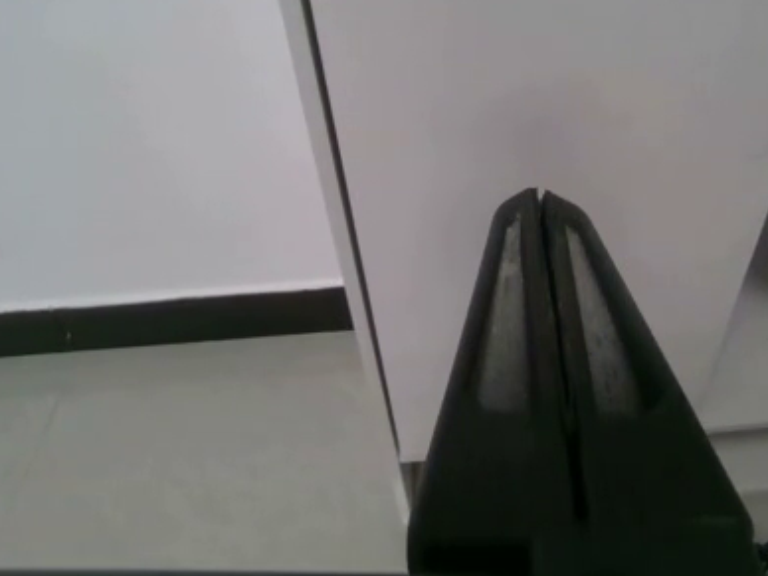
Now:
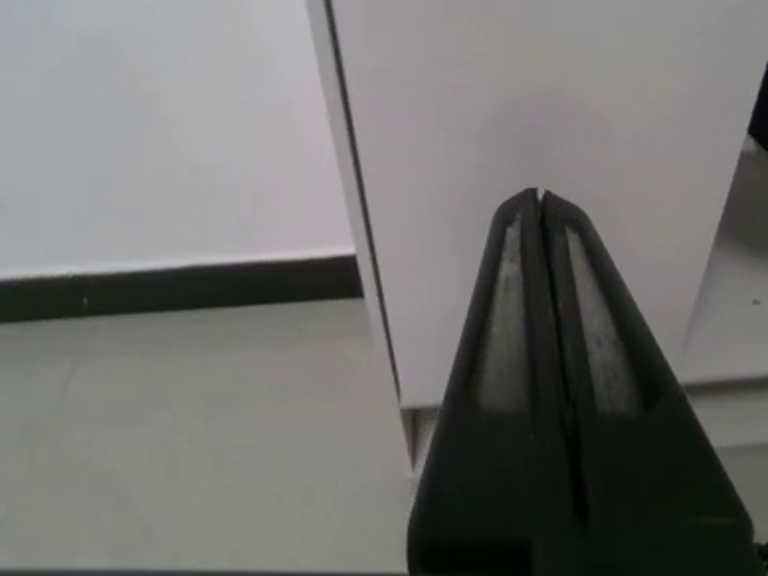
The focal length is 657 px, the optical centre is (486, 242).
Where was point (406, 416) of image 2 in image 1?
[405, 468]
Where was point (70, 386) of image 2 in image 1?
[50, 427]
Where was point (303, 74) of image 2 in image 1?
[294, 101]
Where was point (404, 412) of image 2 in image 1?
[403, 464]
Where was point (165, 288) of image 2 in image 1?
[151, 321]
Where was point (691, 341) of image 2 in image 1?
[713, 385]
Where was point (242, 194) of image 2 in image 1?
[231, 226]
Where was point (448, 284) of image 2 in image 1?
[448, 342]
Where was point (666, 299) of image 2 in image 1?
[684, 353]
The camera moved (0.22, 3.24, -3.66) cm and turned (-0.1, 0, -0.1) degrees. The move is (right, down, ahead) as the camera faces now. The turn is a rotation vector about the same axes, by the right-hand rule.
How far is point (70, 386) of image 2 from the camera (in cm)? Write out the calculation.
In image 1: (50, 427)
Lens distortion: small
Corrected for the turn = (50, 427) rotated by (0.1, 0, 0.1) degrees = (50, 425)
Disparity in y = 425 − 386 = 39 px
Pixels from centre = 425 − 242 = 183 px
Depth = (focal length × move down − pixels from centre × move ahead) ÷ disparity = (657 × 3.24 − 183 × (-3.66)) ÷ 39 = (2128.68 − (-669.78)) ÷ 39 = 2798.46 ÷ 39 = 71.8 cm
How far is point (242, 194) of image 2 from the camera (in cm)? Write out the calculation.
In image 1: (231, 226)
Lens distortion: small
Corrected for the turn = (231, 226) rotated by (0.1, 0, 0.1) degrees = (231, 224)
Disparity in y = 224 − 194 = 30 px
Pixels from centre = 224 − 242 = -18 px
Depth = (focal length × move down − pixels from centre × move ahead) ÷ disparity = (657 × 3.24 − (-18) × (-3.66)) ÷ 30 = (2128.68 − 65.88) ÷ 30 = 2062.8 ÷ 30 = 68.8 cm
